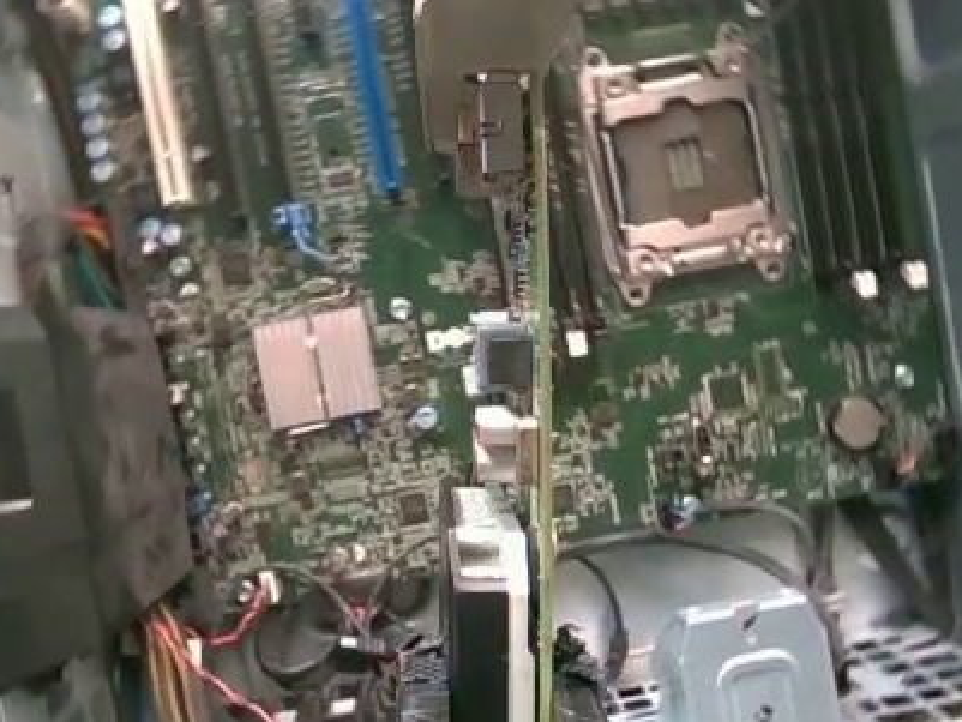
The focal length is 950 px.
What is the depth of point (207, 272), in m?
0.374
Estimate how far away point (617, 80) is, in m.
0.368
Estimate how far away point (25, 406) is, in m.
0.251
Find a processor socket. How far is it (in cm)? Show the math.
Pixel: (675, 130)
Edges: (666, 61), (700, 271)
Span in the image = sqrt((700 - 666)**2 + (271 - 61)**2) = 213 px
Actual span ~ 8.3 cm
Distance = focal length * actual span / span in the image = 950 * 8.3 / 213 = 37.0 cm
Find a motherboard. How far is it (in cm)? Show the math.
Pixel: (749, 353)
Edges: (130, 242), (899, 123)
Span in the image = sqrt((899 - 130)**2 + (242 - 123)**2) = 778 px
Actual span ~ 30.7 cm
Distance = focal length * actual span / span in the image = 950 * 30.7 / 778 = 37.5 cm
